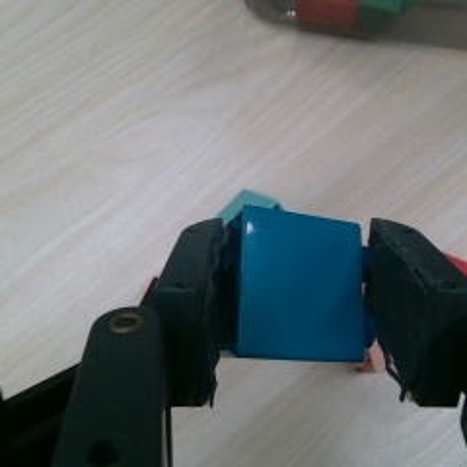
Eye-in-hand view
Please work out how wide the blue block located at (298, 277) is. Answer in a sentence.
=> For the blue block located at (298, 277), the width is 0.03 metres.
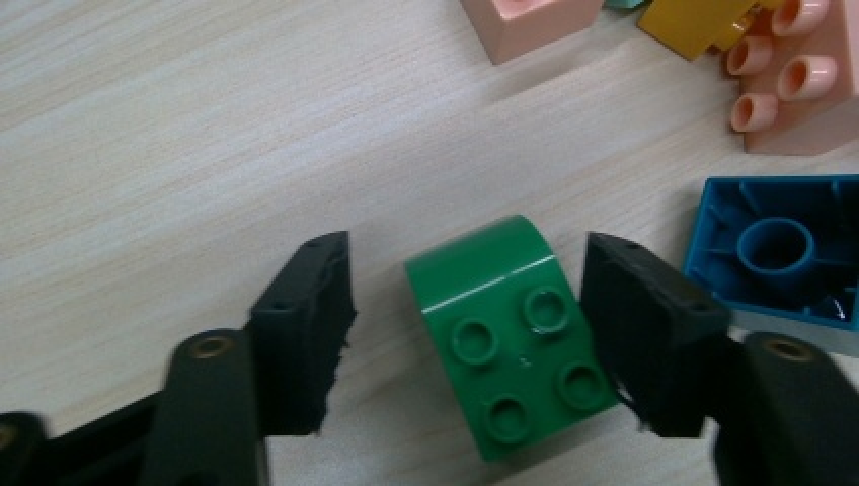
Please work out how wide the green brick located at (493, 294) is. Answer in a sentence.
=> For the green brick located at (493, 294), the width is 0.03 metres.
